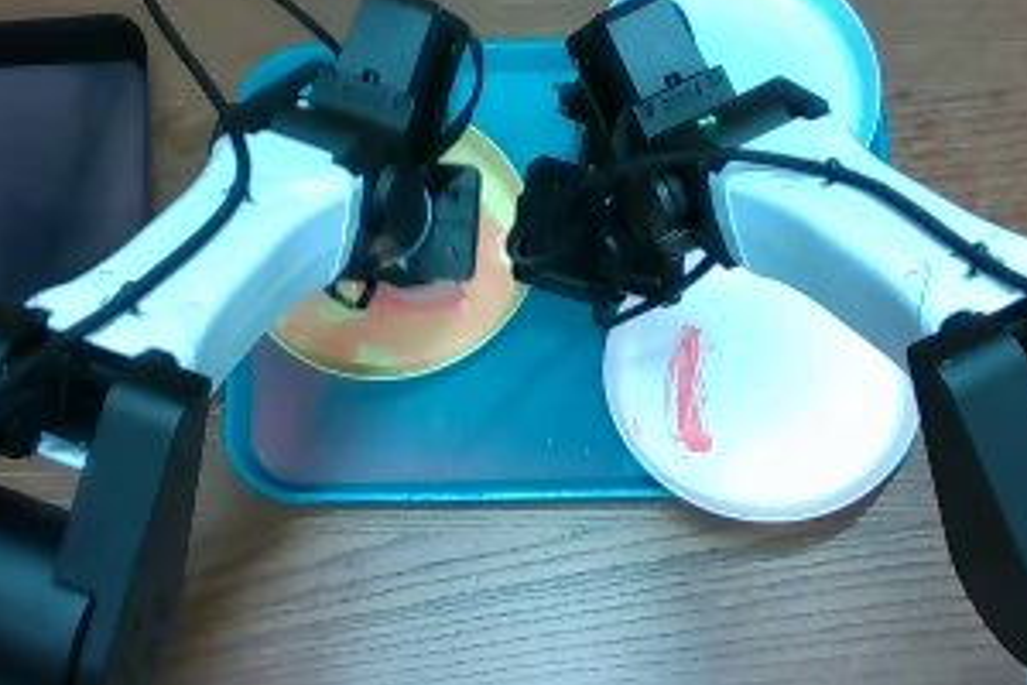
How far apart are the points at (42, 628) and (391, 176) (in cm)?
26.5
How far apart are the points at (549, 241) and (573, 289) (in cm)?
3.3
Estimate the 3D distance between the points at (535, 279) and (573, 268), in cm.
2.1
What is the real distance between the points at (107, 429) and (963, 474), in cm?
28.0
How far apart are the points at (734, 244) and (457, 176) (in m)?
0.211
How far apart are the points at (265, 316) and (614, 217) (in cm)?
26.1
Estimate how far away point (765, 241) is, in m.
0.662
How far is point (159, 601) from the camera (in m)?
0.524
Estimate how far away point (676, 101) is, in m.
0.756
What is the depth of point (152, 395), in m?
0.486
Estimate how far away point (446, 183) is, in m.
0.852
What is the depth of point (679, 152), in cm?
69.2
